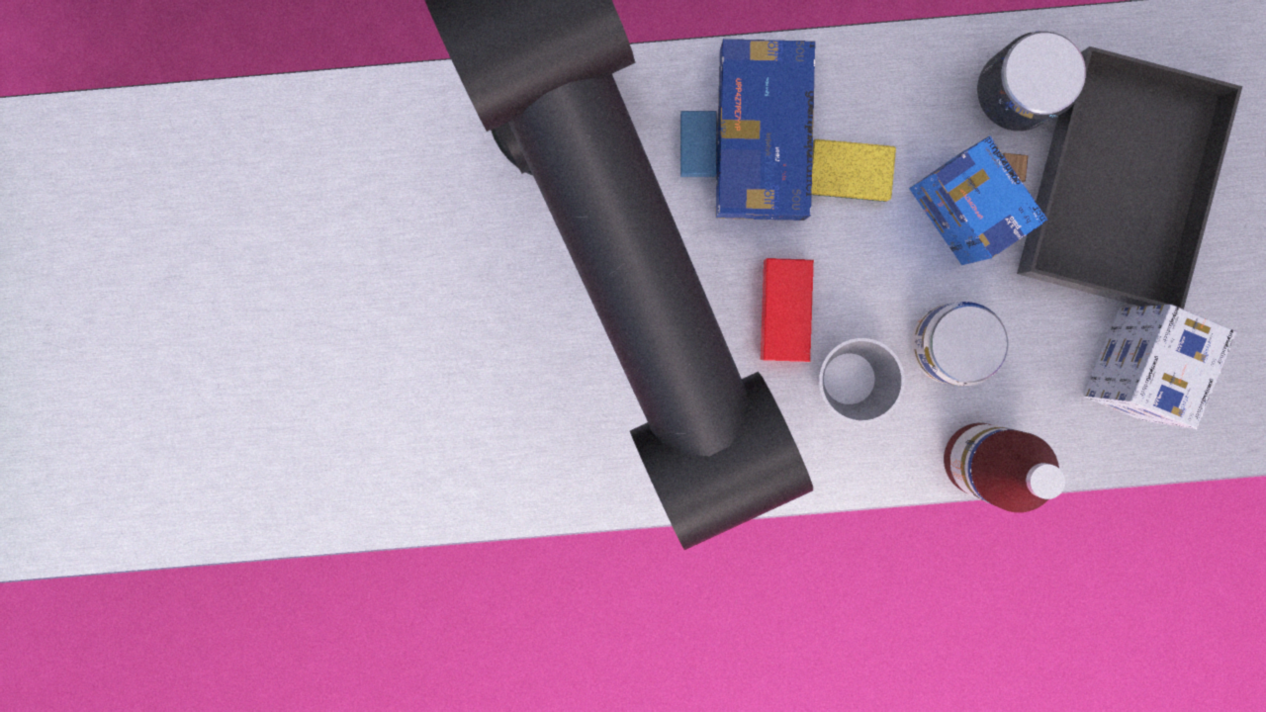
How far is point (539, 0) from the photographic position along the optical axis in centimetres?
114.7

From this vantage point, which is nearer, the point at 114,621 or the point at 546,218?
the point at 546,218

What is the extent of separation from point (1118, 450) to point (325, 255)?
0.848 metres

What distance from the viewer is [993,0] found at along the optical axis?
244.1 centimetres

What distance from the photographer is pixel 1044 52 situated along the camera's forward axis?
170.8 centimetres

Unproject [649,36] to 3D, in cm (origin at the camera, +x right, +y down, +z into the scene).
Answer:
(2.3, -44.3, 244.2)

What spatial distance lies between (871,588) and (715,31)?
803mm

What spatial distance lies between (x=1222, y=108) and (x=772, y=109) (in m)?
0.465

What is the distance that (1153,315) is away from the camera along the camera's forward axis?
169.5 cm

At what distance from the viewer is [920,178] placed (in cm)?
183.1

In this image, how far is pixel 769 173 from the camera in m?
1.761

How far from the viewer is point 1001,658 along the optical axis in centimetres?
244.7

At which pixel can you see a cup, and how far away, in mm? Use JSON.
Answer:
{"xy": [861, 381], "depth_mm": 1828}

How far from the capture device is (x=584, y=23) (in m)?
1.152

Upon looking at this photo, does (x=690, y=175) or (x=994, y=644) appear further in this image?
(x=994, y=644)

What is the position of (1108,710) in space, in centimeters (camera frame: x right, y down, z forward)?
(66.0, 49.2, 244.7)

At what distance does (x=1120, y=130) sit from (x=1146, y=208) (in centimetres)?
8.6

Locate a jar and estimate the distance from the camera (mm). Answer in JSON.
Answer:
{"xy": [1032, 80], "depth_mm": 1708}
